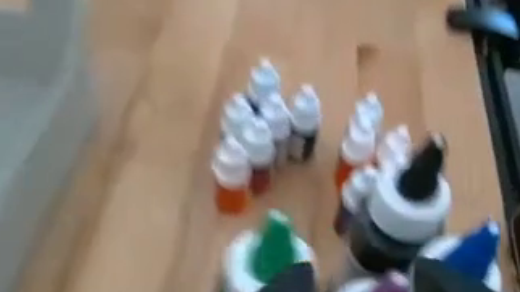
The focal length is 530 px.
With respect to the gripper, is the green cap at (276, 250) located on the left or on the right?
Left

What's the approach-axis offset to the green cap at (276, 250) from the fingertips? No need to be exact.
Approximately 0.03 m

